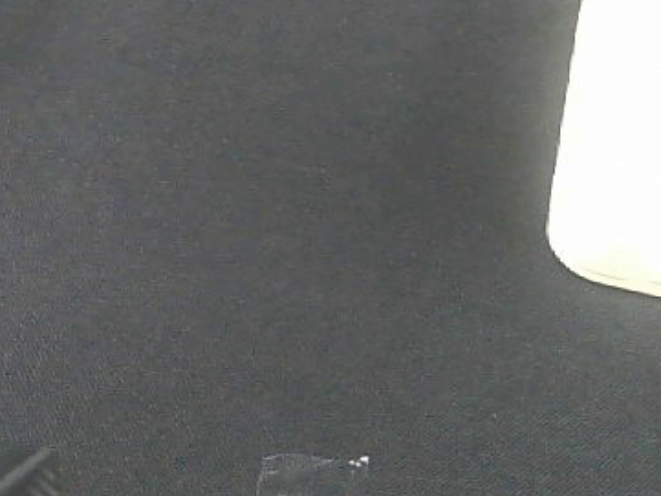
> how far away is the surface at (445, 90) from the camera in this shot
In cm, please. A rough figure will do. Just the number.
51
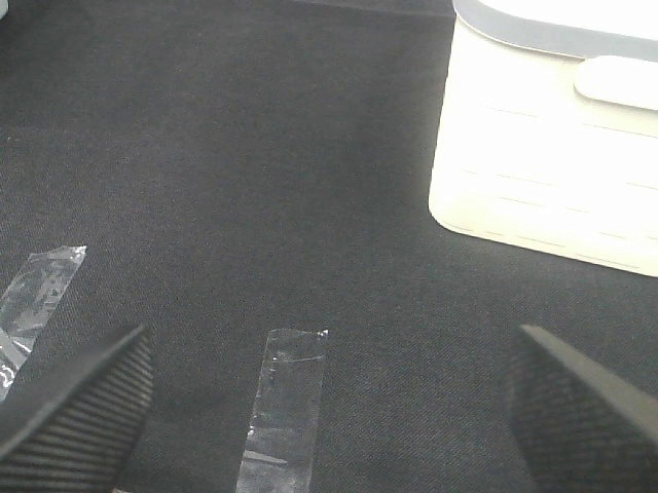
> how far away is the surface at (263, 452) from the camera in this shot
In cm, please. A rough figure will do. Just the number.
31
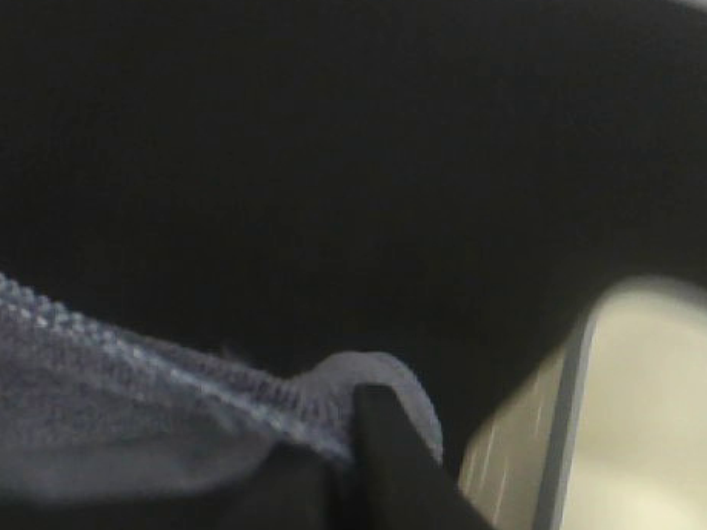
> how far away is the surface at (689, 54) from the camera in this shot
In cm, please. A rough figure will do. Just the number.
73
